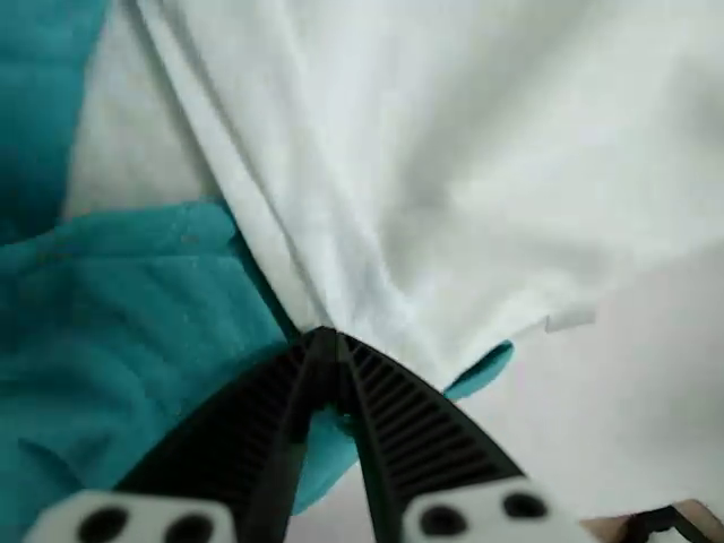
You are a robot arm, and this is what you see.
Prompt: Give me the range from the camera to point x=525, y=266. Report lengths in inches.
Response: Roughly 5.6 inches.

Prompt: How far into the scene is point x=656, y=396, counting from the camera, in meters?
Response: Somewhere near 0.172 meters.

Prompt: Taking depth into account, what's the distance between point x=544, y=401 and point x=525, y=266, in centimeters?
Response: That's roughly 5.4 centimeters.

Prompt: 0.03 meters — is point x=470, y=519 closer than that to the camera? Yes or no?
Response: No

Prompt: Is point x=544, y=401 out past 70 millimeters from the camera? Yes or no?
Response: Yes

